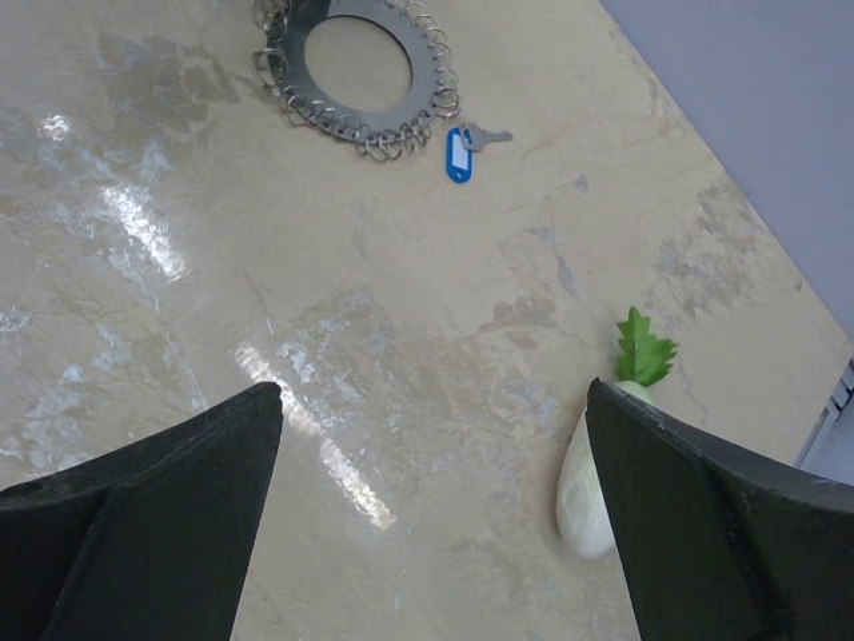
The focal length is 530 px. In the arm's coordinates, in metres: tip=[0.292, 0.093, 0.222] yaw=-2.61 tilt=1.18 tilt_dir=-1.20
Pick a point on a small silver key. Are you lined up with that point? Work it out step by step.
Small silver key: at (482, 136)
Going straight down, the gripper lands at: (312, 439)
Offset right in the picture: about 0.122 m
Offset up in the picture: about 0.252 m
Picture right, in the arm's axes = (cos(yaw), sin(yaw)) = (cos(-2.61), sin(-2.61)) = (-0.862, -0.507)
Picture up, in the arm's axes = (-sin(yaw), cos(yaw)) = (0.507, -0.862)
Move = offset right * picture right + offset up * picture up = 0.122 * (-0.862, -0.507) + 0.252 * (0.507, -0.862) = (0.023, -0.279) m
Goal = tip + move = (0.292, 0.093) + (0.023, -0.279) = (0.315, -0.186) m
Distance to move = sqrt(0.023^2 + (-0.279)^2) = 0.280 m
Lined up (within 0.02 m)? 0.280 >= 0.02, so no
